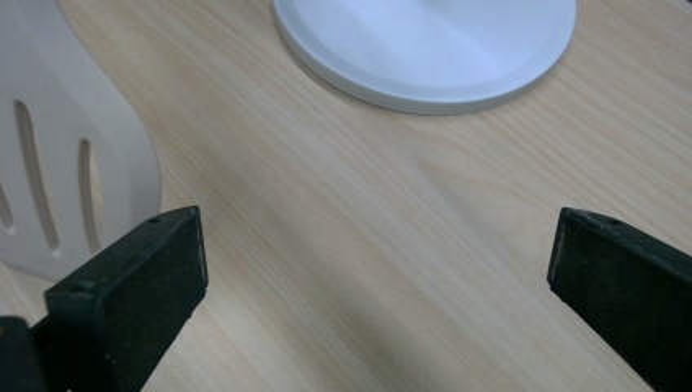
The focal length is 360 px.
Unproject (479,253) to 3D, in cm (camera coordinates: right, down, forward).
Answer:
(6.9, 3.0, 18.3)

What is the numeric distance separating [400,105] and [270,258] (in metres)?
0.114

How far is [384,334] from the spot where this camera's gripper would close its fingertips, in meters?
0.081

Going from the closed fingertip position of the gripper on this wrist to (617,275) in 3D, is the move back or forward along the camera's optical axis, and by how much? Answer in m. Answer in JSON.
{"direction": "back", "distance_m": 0.039}

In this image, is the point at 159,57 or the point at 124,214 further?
the point at 159,57

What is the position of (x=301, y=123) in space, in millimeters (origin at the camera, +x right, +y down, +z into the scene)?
(-26, -42, 208)

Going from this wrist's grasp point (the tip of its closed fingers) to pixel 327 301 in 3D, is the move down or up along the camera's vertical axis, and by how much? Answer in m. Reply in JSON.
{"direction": "down", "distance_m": 0.045}

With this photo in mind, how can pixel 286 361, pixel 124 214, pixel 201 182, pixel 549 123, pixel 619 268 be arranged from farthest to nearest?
pixel 549 123
pixel 201 182
pixel 286 361
pixel 124 214
pixel 619 268

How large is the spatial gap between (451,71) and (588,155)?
95 mm

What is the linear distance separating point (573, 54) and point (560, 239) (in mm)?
209

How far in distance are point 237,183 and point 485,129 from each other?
0.483 feet

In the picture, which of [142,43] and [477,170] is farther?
[142,43]

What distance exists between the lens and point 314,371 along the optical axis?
6.30 inches

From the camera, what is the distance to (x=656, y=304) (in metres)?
0.066

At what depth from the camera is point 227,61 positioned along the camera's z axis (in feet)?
0.730

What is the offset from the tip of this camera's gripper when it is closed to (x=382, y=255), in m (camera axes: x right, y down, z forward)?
(0.010, 0.024, 0.069)

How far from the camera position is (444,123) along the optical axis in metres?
0.212

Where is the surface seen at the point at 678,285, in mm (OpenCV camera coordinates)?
(58, 16, 62)

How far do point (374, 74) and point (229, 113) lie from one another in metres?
0.089

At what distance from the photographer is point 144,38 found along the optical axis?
0.226 meters

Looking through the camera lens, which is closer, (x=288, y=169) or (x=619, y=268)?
(x=619, y=268)

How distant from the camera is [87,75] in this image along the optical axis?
0.097 metres

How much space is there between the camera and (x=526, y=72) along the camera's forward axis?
0.706 feet

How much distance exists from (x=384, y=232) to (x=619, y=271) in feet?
0.389

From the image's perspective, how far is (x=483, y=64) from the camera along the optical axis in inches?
8.54

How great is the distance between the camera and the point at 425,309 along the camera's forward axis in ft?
0.565

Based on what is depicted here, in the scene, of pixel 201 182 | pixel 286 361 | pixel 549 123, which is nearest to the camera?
pixel 286 361
